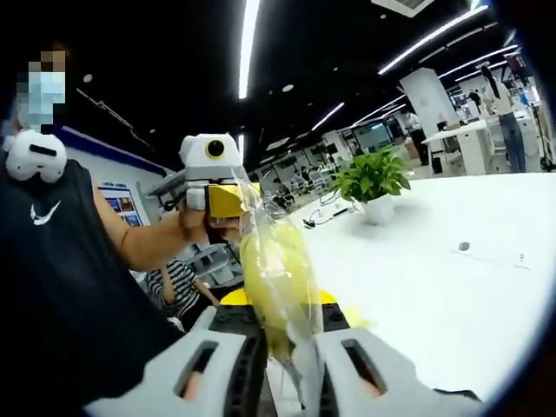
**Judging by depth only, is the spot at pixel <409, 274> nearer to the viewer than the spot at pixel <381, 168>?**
yes

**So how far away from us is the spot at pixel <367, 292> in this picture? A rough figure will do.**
41 cm

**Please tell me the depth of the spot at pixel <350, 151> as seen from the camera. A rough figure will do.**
519 cm

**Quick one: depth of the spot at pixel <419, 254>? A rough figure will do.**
42 cm

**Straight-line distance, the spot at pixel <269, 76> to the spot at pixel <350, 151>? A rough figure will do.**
360 cm

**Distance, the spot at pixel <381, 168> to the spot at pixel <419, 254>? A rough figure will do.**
37 cm

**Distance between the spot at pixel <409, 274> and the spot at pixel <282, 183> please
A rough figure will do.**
515 cm

